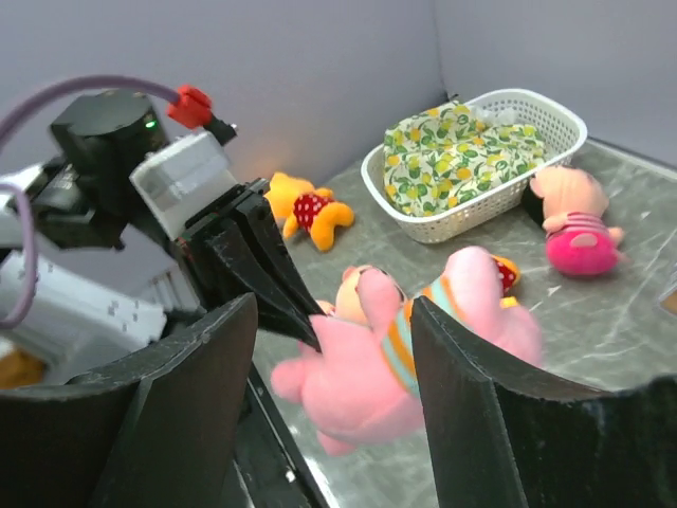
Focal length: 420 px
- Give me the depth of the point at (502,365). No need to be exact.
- 8 cm
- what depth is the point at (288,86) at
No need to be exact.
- 79 cm
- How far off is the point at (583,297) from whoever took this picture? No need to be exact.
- 57 cm
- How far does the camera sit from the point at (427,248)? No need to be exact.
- 71 cm
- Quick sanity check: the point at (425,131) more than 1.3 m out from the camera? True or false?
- false
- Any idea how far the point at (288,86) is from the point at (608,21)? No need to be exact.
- 53 cm
